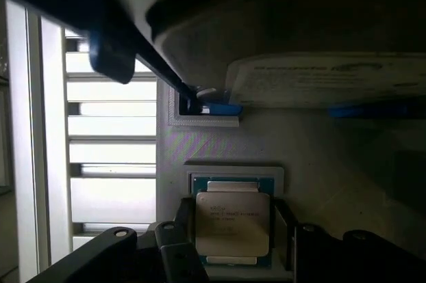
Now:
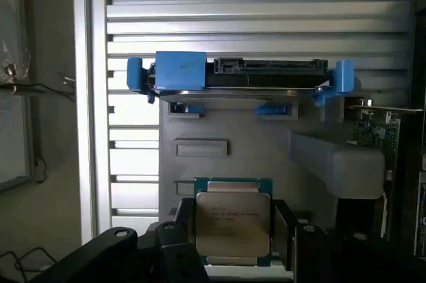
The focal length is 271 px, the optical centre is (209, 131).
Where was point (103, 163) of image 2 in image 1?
[58, 203]
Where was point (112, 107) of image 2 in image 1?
[74, 105]
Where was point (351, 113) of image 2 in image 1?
out of view
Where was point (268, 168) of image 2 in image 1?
[353, 215]
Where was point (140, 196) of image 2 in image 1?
hidden
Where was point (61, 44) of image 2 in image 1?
hidden
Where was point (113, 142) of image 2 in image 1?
[76, 166]
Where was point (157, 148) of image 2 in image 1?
[152, 178]
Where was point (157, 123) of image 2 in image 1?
[152, 133]
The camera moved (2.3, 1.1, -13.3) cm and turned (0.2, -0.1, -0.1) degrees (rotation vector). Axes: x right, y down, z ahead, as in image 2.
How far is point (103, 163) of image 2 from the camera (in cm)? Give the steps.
In image 1: (58, 203)
Lens distortion: small
Without the rotation = (58, 203) rotated by (-0.2, 0.1, 0.1) degrees = (58, 204)
Shift in x = 58 − 103 = -45 px
Pixels from centre = 58 − 209 = -151 px
Depth = (focal length × move right − pixels from centre × move ahead) ÷ shift = (271 × 2.3 − (-151) × (-13.3)) ÷ (-45) = (623.3 − 2008.3) ÷ (-45) = -1385 ÷ (-45) = 30.8 cm
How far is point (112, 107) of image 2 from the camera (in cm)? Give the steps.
In image 1: (74, 105)
Lens distortion: small
Without the rotation = (74, 105) rotated by (-0.2, 0.1, 0.1) degrees = (75, 106)
Shift in x = 75 − 112 = -37 px
Pixels from centre = 75 − 209 = -134 px
Depth = (focal length × move right − pixels from centre × move ahead) ÷ shift = (271 × 2.3 − (-134) × (-13.3)) ÷ (-37) = (623.3 − 1782.2) ÷ (-37) = -1158.9 ÷ (-37) = 31.3 cm
